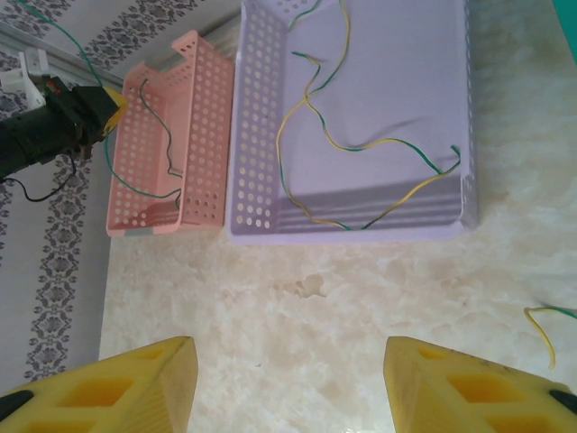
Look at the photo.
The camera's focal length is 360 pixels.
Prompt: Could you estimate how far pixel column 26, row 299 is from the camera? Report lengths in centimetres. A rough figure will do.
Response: It's roughly 68 centimetres from the lens.

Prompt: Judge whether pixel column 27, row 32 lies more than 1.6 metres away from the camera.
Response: Nope.

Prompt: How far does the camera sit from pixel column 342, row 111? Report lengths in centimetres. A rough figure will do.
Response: Depth: 43 centimetres.

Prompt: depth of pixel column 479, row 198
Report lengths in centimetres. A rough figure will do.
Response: It's about 32 centimetres away.

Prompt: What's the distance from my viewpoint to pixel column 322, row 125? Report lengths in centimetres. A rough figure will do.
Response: Approximately 44 centimetres.

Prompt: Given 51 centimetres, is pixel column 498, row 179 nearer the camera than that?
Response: Yep.

